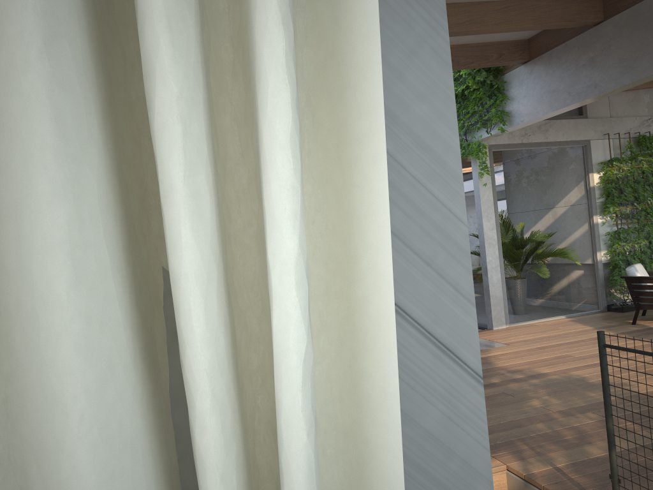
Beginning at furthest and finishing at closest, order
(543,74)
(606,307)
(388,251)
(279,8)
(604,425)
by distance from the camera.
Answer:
(606,307)
(543,74)
(604,425)
(388,251)
(279,8)

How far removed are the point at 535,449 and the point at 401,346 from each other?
338cm

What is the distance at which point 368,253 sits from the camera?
618 millimetres

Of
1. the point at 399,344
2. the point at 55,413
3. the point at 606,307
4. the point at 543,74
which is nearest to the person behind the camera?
the point at 55,413

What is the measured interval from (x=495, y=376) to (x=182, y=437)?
5.33 m

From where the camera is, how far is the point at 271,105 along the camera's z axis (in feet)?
1.79

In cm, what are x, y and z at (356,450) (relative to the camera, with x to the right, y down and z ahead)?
(3, 24, 65)

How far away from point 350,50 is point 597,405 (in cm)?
455

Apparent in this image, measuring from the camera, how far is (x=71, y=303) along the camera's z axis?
0.49m

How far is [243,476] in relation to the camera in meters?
0.58

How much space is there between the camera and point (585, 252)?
866 cm

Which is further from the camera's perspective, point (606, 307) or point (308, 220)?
point (606, 307)

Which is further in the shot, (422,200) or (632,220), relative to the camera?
(632,220)

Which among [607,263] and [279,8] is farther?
[607,263]

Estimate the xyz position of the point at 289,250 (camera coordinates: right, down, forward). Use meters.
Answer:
(-0.04, 0.01, 0.54)

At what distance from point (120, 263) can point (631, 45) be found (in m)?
6.05

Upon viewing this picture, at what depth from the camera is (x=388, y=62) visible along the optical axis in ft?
2.51

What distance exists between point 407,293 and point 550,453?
3.35 m

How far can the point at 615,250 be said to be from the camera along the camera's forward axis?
8.59m

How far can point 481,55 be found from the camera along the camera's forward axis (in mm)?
6624

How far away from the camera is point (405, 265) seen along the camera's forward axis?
764mm

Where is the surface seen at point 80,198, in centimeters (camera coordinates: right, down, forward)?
(-22, -4, 49)

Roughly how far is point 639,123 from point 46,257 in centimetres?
1012
